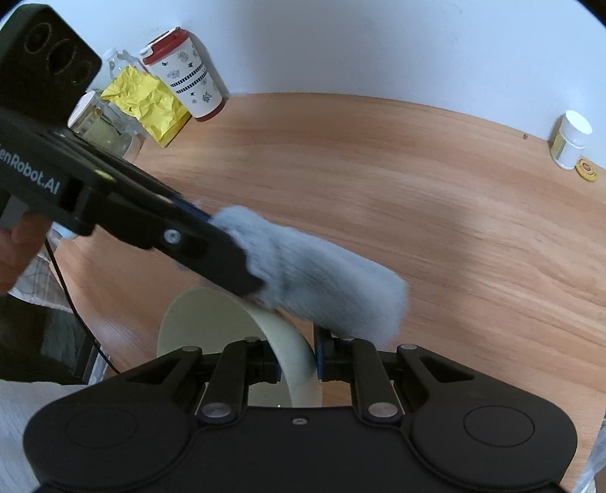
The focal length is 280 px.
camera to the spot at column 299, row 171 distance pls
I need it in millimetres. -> ~334 millimetres
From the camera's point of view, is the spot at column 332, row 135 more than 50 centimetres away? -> no
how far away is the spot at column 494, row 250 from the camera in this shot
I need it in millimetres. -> ~228 millimetres
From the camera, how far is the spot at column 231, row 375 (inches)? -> ~2.8 inches
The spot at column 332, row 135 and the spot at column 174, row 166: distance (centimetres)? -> ~27.4 centimetres
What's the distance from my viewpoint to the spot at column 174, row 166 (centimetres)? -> ~42.9 centimetres
